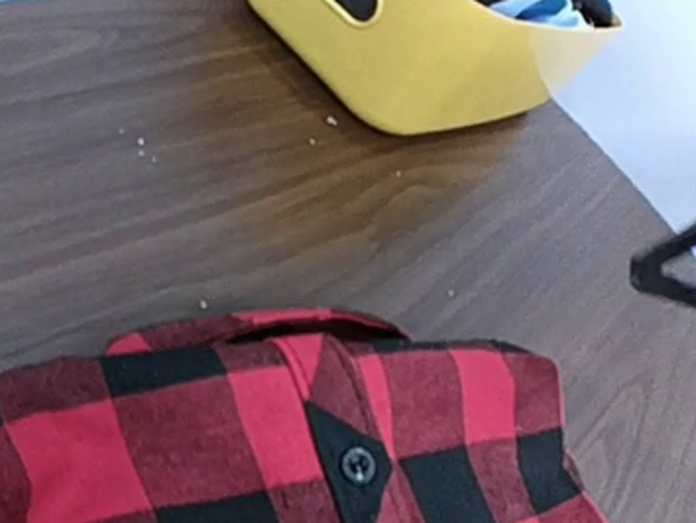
Query: Do you think the spot at pixel (x=667, y=223) or the spot at pixel (x=156, y=366) is closer to the camera?
Result: the spot at pixel (x=156, y=366)
Query: distance camera the spot at pixel (x=244, y=219)
Result: 32.4 centimeters
Query: How far off is the spot at pixel (x=79, y=388) from whoever took this picture?
Result: 19.0 centimeters
Query: Can you measure the spot at pixel (x=244, y=219) to the spot at pixel (x=79, y=388)?
Result: 15.0 centimeters
Query: At what distance from the camera does the spot at pixel (x=290, y=264) appear?
Result: 32.1 centimeters
Query: How far off is the spot at pixel (x=175, y=236) from whoever took this picture?
Result: 29.7 centimeters
Query: i need the depth for the spot at pixel (x=360, y=219)
Result: 37.0 centimeters
